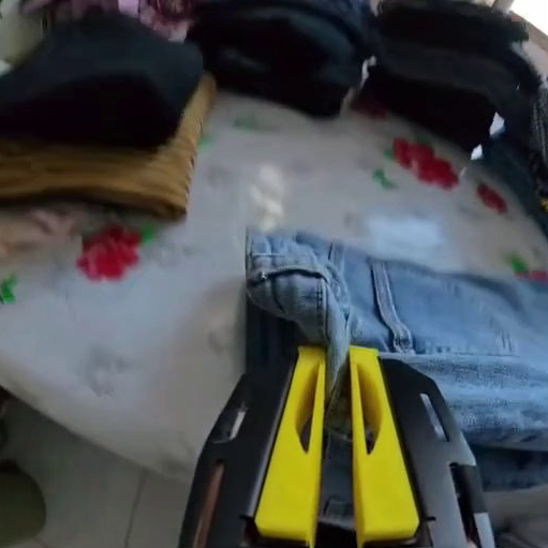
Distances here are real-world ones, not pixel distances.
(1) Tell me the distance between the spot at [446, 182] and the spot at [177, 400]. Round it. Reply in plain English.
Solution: Straight-line distance, the spot at [446, 182] to the spot at [177, 400]: 0.55 m.
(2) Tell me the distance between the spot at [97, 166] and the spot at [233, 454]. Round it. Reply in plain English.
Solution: Straight-line distance, the spot at [97, 166] to the spot at [233, 454]: 0.33 m.
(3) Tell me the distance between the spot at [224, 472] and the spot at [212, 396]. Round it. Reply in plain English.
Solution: Straight-line distance, the spot at [224, 472] to the spot at [212, 396]: 0.19 m.
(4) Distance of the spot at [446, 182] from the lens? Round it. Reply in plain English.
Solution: Measured from the camera, the spot at [446, 182] is 0.50 m away.
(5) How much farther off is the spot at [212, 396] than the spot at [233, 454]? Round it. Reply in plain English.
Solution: With the spot at [233, 454] set to zero depth, the spot at [212, 396] sits at 0.17 m.
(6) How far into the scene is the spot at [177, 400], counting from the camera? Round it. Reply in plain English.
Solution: The spot at [177, 400] is at a depth of 0.24 m.
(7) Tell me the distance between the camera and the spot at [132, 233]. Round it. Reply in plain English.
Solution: Relative to the camera, the spot at [132, 233] sits at a depth of 0.33 m.
